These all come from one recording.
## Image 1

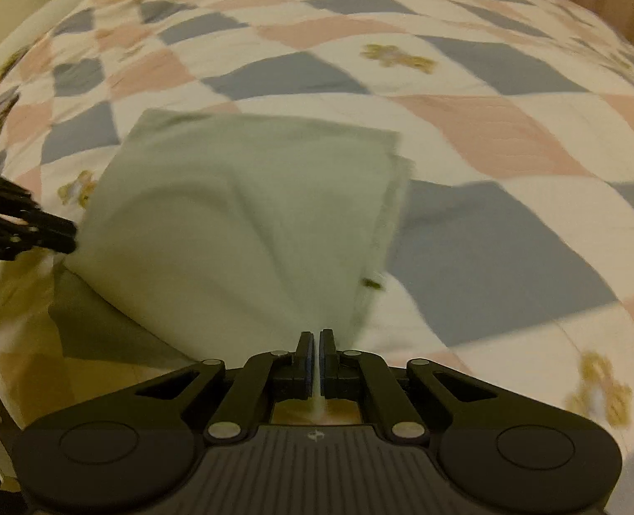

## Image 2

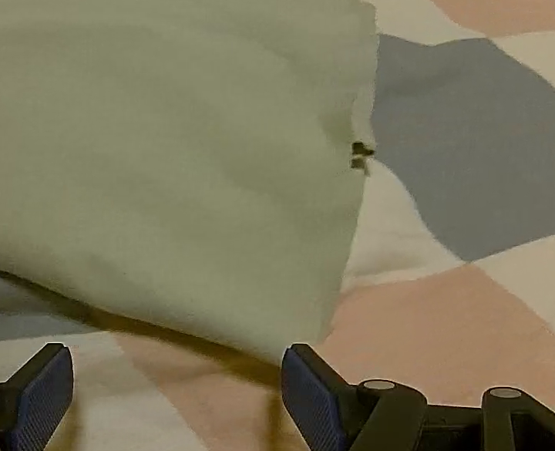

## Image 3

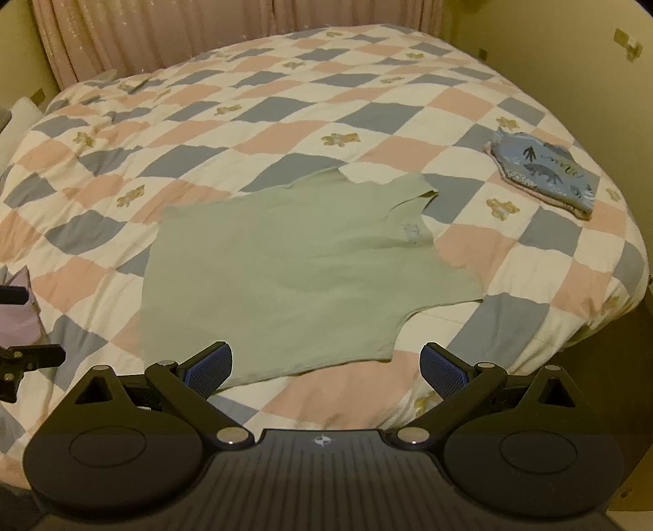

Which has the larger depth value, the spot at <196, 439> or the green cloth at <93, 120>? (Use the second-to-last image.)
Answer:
The green cloth at <93, 120>
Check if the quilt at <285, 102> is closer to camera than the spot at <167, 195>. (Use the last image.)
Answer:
No
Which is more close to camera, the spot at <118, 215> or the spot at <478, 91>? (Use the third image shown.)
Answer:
The spot at <118, 215>
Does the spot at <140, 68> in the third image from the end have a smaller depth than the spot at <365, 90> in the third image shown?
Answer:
Yes
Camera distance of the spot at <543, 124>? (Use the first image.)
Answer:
23.2 centimetres
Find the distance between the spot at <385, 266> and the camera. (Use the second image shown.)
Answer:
21.8 centimetres
